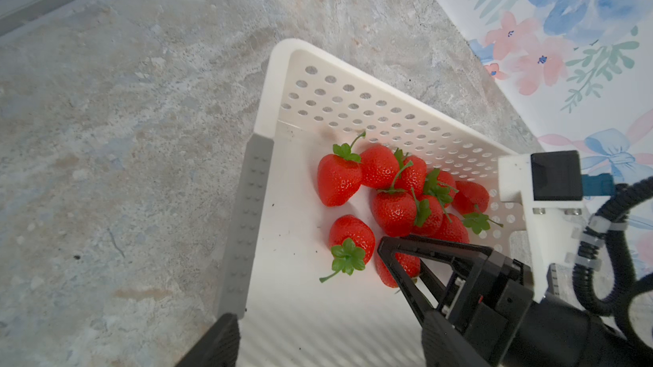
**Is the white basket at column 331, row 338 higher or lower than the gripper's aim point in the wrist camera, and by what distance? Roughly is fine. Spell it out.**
twelve centimetres down

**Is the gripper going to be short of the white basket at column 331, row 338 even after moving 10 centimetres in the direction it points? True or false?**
false

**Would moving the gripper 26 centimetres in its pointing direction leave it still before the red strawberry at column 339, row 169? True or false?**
false

